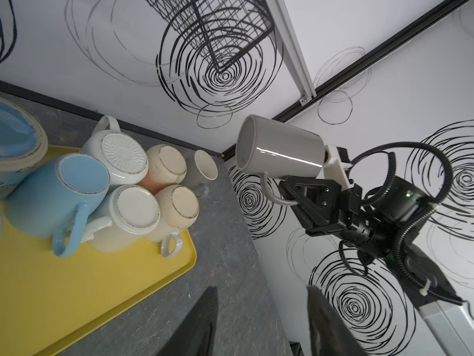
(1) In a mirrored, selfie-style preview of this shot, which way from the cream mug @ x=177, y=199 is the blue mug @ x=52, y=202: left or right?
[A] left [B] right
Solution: B
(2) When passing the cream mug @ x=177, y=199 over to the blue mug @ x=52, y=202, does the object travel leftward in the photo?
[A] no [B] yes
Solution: B
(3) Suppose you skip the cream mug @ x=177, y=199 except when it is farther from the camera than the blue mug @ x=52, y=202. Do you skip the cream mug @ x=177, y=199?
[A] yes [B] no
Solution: B
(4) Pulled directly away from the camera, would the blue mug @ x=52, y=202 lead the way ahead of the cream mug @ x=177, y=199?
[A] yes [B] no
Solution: B
